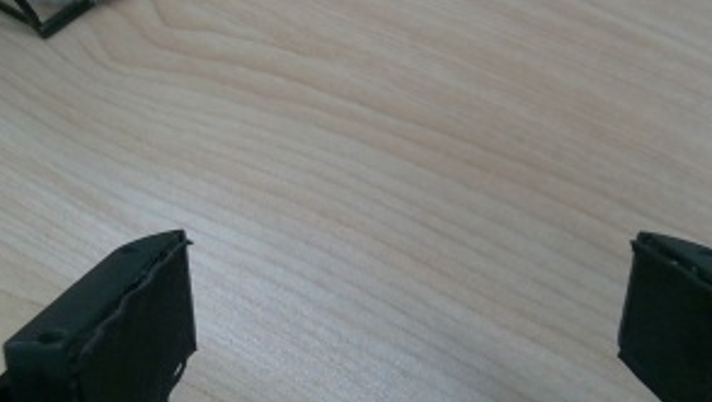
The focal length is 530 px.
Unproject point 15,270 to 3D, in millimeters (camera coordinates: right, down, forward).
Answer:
(-97, 20, 150)

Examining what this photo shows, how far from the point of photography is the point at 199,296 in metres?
0.145

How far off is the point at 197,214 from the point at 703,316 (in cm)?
13.1

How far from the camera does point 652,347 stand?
0.284 ft

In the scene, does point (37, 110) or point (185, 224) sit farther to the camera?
point (37, 110)

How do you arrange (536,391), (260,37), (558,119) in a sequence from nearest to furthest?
(536,391), (558,119), (260,37)

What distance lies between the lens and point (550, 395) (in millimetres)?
130

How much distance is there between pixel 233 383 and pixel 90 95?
11.8cm

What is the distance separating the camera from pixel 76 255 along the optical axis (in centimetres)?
15.2

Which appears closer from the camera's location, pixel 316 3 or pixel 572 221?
pixel 572 221

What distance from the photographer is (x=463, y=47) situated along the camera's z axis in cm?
19.9

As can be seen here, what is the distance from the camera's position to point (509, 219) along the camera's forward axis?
158mm

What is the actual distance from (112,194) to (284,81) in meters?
0.070

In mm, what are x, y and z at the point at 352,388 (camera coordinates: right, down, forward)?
(-1, 47, 131)

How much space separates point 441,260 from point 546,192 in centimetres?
4.2

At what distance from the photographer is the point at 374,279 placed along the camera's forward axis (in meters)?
0.147

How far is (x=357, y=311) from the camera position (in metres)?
0.142

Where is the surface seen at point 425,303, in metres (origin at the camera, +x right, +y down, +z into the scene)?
(0.019, 0.028, 0.143)

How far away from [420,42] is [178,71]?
0.090 metres

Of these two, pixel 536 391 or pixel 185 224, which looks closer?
pixel 536 391

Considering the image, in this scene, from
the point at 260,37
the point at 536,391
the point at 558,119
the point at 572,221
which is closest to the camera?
the point at 536,391

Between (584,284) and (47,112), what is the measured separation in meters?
0.182

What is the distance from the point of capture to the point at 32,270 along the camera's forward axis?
150 mm
